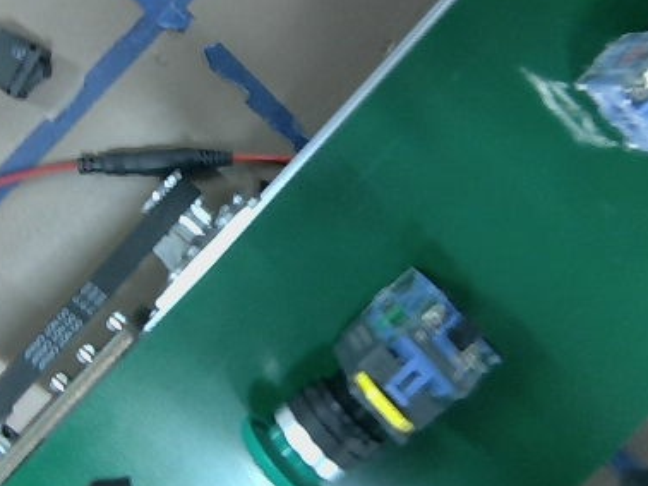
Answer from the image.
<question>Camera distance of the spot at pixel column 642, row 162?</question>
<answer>Its depth is about 10.3 in.</answer>
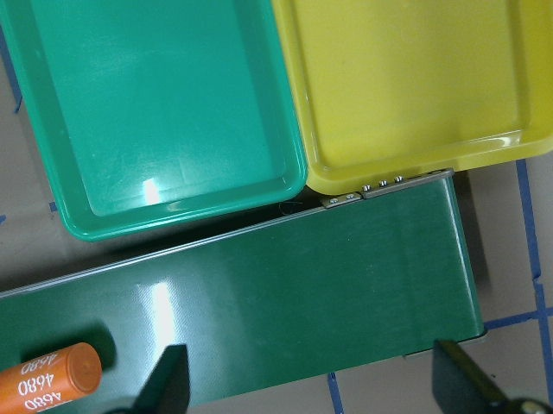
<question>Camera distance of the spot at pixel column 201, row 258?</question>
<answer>Its depth is about 14.2 in.</answer>
